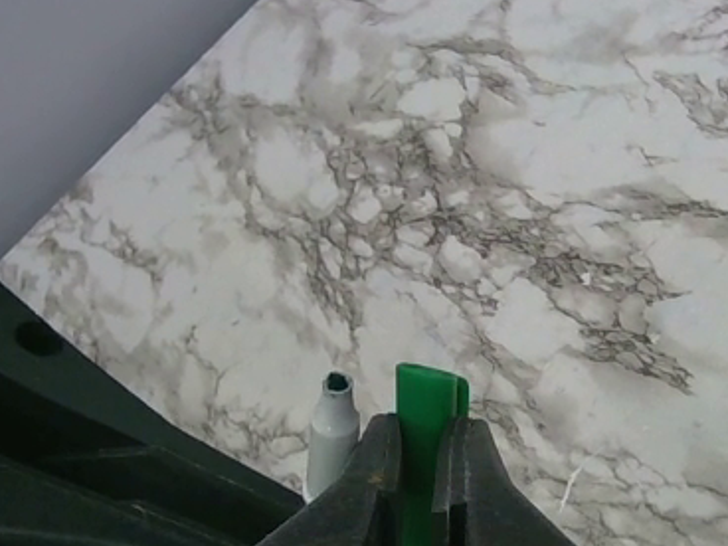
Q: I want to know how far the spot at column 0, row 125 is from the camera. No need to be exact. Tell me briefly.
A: The spot at column 0, row 125 is at a depth of 71 cm.
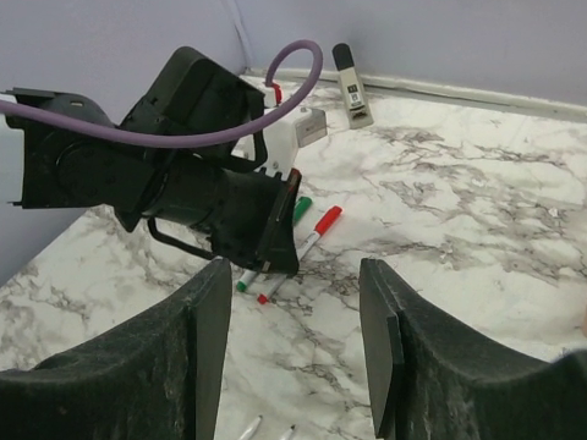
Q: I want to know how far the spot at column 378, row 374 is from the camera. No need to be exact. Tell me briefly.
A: The spot at column 378, row 374 is at a depth of 11 cm.
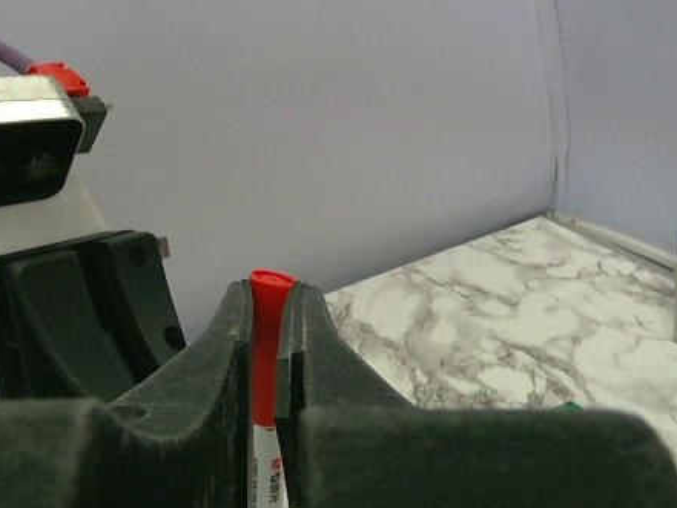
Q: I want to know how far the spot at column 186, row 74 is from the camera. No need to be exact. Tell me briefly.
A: The spot at column 186, row 74 is at a depth of 66 cm.
